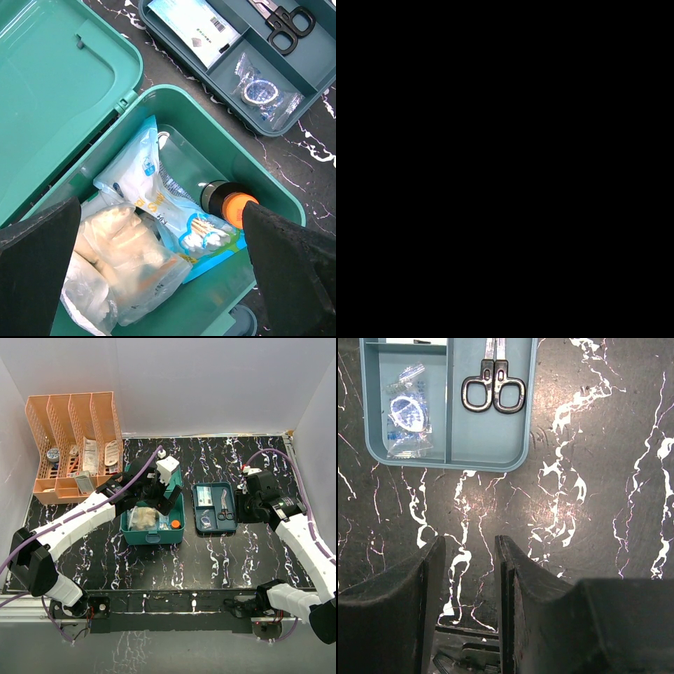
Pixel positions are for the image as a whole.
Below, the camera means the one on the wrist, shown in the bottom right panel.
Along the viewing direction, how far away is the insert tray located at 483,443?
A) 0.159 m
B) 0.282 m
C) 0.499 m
B) 0.282 m
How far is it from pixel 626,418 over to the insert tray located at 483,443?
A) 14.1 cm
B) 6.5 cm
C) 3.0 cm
A) 14.1 cm
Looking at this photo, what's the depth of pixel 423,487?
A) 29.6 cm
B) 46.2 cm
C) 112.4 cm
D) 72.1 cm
A) 29.6 cm
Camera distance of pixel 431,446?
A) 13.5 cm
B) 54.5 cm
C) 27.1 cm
C) 27.1 cm
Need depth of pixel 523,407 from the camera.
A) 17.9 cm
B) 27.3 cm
B) 27.3 cm
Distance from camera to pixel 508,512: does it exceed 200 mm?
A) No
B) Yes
B) Yes
